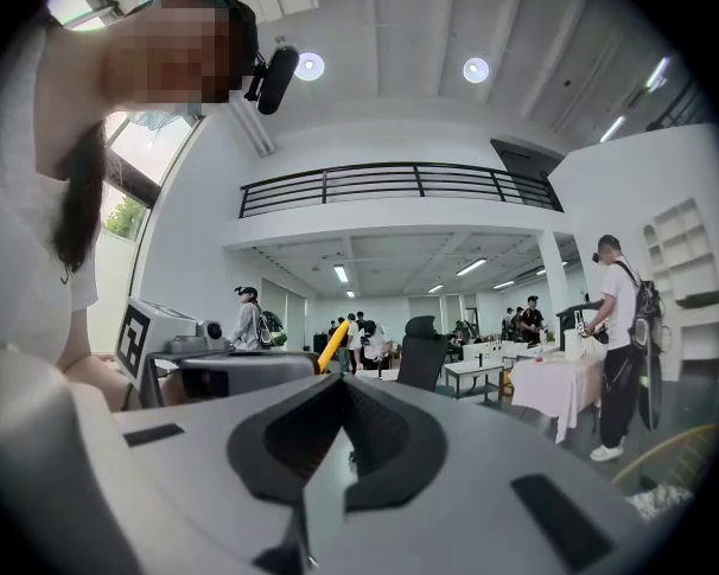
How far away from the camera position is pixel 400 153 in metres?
2.694

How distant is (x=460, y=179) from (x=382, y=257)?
6.685 feet

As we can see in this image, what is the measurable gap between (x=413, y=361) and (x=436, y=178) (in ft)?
9.163

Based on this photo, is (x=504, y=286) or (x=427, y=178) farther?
(x=504, y=286)

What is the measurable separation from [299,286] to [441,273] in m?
4.173

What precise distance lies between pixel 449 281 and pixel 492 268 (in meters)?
1.278

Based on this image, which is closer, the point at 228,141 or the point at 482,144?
the point at 228,141

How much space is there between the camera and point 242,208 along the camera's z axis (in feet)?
8.732

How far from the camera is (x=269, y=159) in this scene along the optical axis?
2.903m

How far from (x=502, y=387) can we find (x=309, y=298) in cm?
491.9

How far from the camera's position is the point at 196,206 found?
176.7 cm

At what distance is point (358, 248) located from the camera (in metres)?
3.384

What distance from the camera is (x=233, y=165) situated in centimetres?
236.5

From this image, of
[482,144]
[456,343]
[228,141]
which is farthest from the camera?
[456,343]

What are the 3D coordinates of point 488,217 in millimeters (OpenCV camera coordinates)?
(1827, -989, 2155)

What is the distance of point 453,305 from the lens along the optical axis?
15.671 feet

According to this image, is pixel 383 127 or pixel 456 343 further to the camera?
pixel 456 343

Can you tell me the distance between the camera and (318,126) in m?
2.882

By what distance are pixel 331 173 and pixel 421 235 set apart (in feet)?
6.065

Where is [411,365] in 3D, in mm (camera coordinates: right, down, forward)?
(418, 628, 1349)

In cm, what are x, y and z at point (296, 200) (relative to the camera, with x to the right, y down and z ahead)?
(-102.0, -141.1, 264.3)

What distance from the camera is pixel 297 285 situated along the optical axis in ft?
16.945

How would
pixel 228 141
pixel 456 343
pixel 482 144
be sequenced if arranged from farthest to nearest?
pixel 456 343
pixel 482 144
pixel 228 141
